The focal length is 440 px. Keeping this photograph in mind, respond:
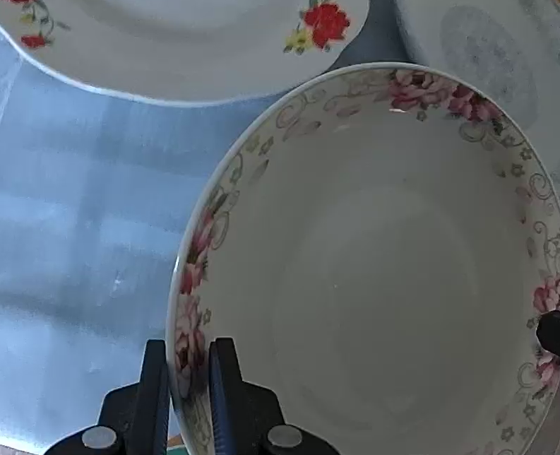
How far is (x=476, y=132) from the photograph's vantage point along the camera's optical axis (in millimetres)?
160

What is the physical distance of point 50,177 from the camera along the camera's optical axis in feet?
0.49

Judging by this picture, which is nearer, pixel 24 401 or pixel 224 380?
pixel 224 380

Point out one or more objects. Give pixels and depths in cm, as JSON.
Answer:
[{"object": "pink-flowered bowl", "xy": [378, 276], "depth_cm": 16.2}]

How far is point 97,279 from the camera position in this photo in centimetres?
15.1

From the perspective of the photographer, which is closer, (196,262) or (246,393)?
(246,393)

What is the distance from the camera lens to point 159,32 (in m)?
0.17

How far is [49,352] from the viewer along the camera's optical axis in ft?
0.46

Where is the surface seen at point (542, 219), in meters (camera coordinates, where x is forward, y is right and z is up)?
(0.164, 0.116, 0.004)

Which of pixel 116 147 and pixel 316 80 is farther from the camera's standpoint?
pixel 116 147

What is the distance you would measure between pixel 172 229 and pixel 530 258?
6.09 inches

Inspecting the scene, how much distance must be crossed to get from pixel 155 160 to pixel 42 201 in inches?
1.86

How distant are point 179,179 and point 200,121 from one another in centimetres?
2.6

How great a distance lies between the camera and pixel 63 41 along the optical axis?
13.6 centimetres

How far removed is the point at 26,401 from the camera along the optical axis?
0.444 ft

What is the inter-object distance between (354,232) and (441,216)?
0.04m

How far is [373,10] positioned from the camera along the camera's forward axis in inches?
8.25

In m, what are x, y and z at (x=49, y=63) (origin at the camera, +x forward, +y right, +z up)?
(0.126, -0.076, 0.058)
